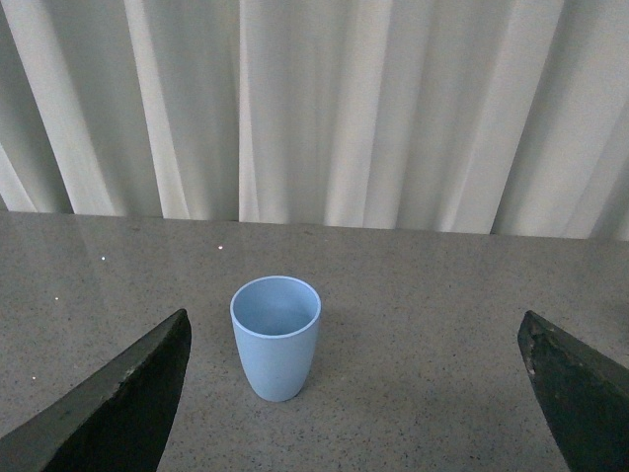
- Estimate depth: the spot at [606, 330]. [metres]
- The spot at [606, 330] sits about 0.475 m away.
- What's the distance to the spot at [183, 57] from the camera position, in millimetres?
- About 543 mm from the camera.
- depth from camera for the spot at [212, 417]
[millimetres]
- I'd say 364 mm.
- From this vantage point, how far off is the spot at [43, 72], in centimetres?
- Its depth is about 54.4 cm.
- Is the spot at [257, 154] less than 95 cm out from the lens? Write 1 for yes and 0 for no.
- 1
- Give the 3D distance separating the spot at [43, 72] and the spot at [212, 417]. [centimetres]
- The distance is about 51.7 cm.
